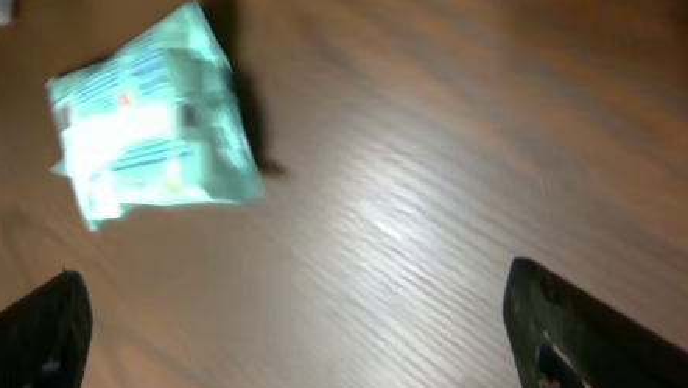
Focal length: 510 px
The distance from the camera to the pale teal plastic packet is 21 centimetres.
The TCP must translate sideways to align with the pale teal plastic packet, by 6 centimetres left.
